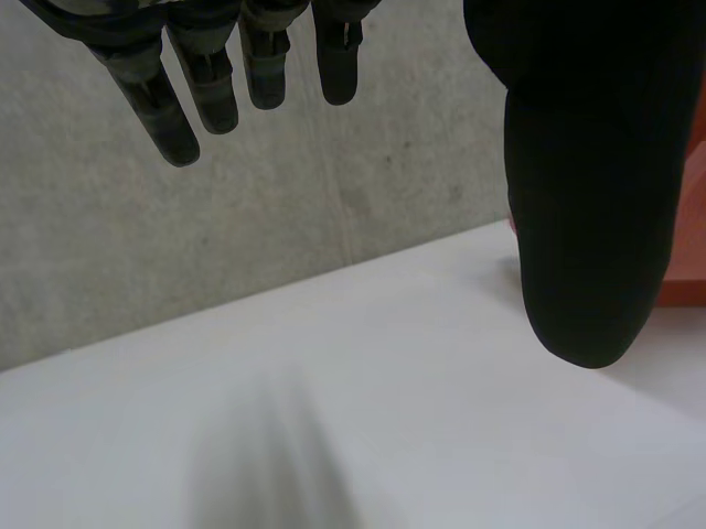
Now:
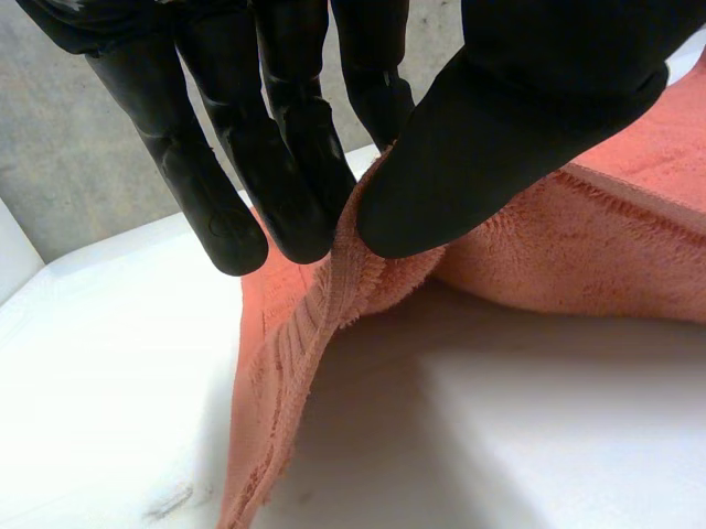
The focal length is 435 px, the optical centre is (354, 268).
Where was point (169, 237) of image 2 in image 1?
[104, 375]
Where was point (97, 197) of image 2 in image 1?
[32, 318]
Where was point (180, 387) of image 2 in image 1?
out of view
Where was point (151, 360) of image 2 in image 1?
out of view
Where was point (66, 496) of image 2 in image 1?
out of view
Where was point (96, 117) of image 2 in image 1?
[42, 237]
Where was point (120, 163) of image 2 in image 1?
[63, 284]
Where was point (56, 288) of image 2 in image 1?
out of view
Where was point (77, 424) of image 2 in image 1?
out of view
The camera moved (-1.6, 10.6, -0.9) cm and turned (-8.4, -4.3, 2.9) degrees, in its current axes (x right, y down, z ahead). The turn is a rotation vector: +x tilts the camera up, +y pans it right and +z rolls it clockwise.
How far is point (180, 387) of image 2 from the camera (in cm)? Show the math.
Match in image 1: out of view, so can't triangulate
Depth by eye ≈ 26.3 cm
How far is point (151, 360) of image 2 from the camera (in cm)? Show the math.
Match in image 1: out of view, so can't triangulate
Depth by eye ≈ 29.8 cm
